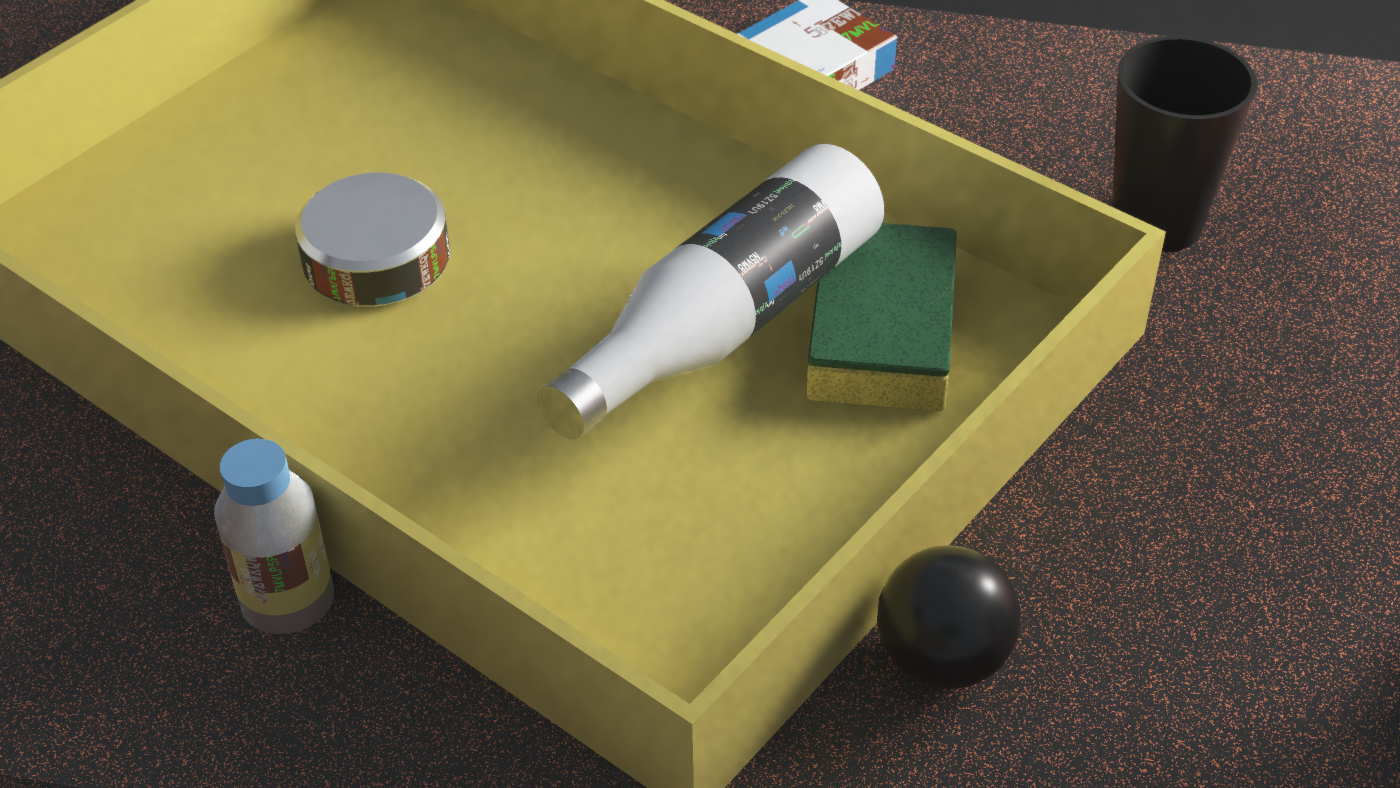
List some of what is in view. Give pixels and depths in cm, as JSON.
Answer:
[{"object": "ball", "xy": [948, 616], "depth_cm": 88.7}, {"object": "bottle", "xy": [272, 539], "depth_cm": 90.9}]

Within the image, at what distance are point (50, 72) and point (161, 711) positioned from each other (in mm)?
436

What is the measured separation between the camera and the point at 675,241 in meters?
1.152

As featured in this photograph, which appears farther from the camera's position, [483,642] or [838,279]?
[838,279]

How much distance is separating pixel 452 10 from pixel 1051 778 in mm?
685

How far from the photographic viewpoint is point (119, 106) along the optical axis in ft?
4.007

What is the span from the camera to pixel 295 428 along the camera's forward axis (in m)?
1.050

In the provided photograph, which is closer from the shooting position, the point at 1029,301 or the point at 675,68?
the point at 1029,301

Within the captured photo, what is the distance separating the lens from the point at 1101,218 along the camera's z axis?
105.9cm

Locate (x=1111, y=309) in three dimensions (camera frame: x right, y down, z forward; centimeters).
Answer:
(21.6, -4.4, 103.1)

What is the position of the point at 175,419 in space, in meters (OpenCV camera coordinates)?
(-0.268, 0.013, 1.005)

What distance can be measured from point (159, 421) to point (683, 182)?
0.349 m

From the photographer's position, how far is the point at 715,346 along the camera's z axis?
3.235 feet

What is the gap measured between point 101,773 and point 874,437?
420mm

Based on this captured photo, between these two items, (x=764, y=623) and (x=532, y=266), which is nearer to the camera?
(x=764, y=623)

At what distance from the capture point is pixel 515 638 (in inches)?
35.18

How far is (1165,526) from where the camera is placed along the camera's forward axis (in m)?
1.000

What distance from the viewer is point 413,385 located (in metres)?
1.071
